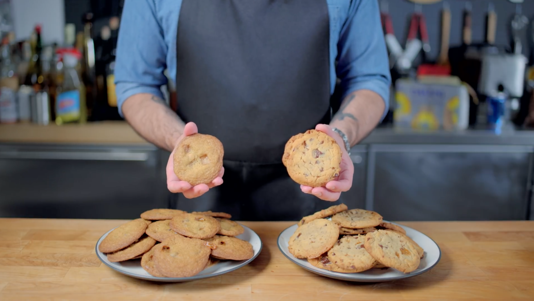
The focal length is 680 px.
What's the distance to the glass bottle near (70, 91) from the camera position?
6.4 ft
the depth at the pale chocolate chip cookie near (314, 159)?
3.8 ft
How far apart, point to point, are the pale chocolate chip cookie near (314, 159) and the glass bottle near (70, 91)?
3.5 ft
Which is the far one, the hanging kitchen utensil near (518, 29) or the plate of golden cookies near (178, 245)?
The hanging kitchen utensil
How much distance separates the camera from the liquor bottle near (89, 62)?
6.8 ft
